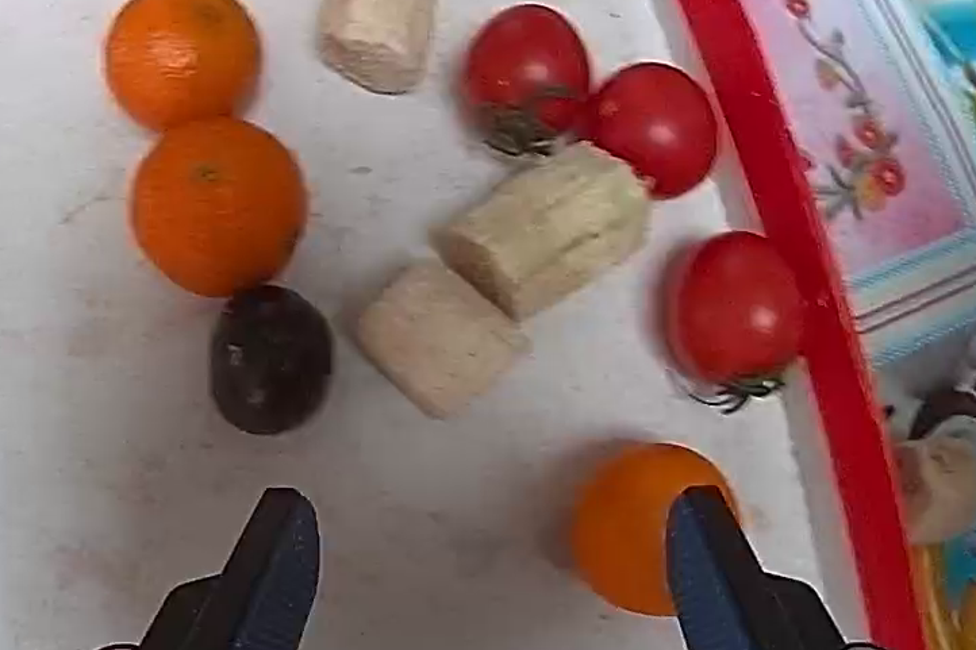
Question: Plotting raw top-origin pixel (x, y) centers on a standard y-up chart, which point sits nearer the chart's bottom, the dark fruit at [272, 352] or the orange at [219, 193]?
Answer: the orange

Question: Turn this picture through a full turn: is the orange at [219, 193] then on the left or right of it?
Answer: left

